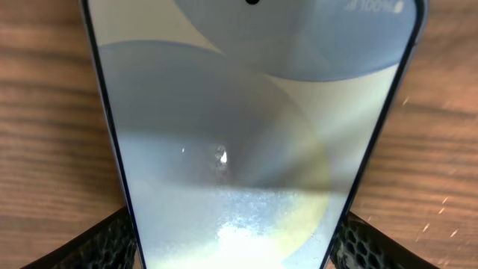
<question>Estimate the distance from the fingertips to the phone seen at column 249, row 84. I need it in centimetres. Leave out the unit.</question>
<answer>5.8</answer>
